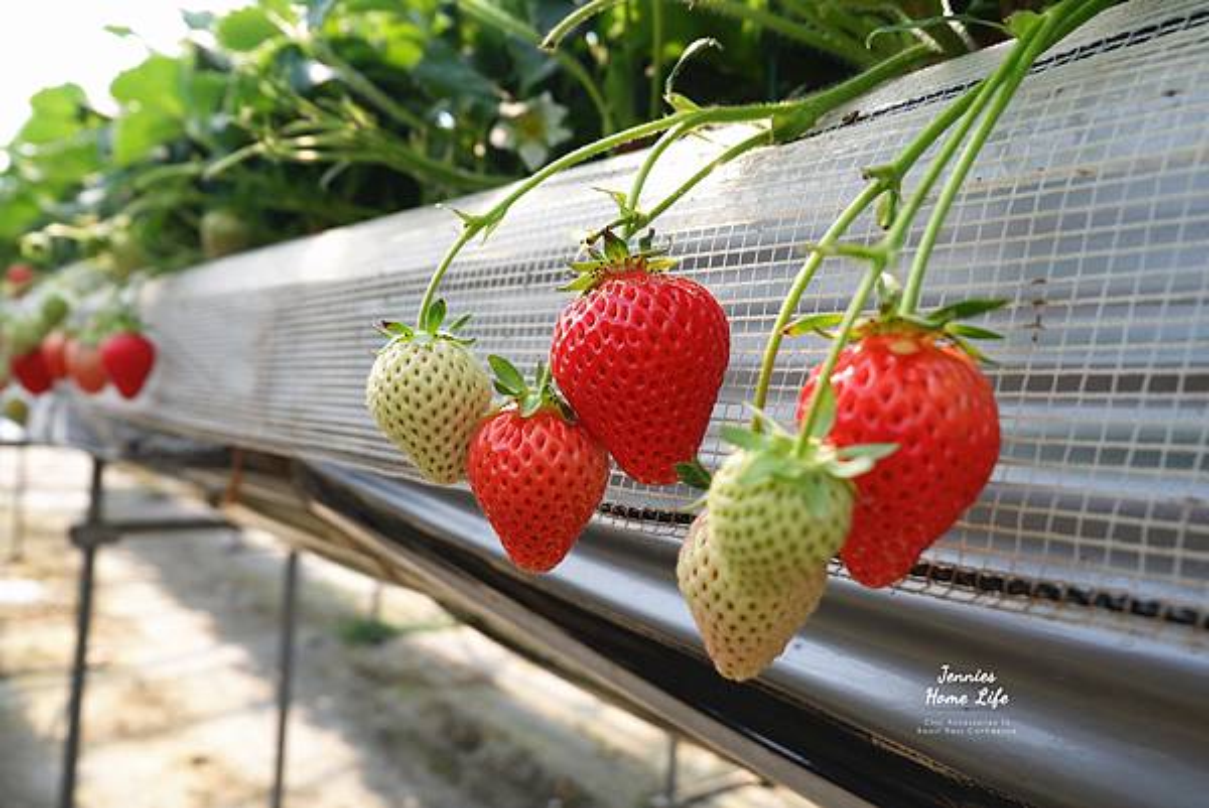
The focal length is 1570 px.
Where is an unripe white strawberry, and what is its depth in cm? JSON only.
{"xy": [428, 397], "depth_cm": 32.0}
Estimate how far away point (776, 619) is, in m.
0.244
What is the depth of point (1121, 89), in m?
0.297
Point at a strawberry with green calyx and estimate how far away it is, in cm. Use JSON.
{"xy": [925, 432], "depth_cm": 23.6}
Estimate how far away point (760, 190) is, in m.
0.362
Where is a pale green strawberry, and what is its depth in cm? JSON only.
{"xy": [784, 500], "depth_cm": 22.6}
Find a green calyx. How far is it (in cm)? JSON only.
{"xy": [802, 452], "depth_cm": 23.0}
